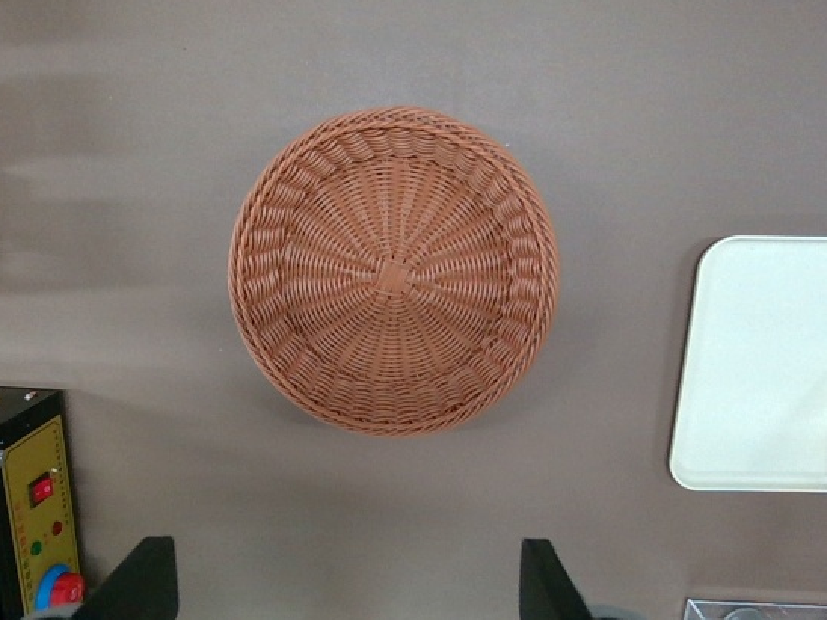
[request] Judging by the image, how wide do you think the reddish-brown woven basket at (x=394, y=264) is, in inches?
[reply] I'd estimate 11.4 in.
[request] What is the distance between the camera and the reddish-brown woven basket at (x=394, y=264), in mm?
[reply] It's 554 mm away.
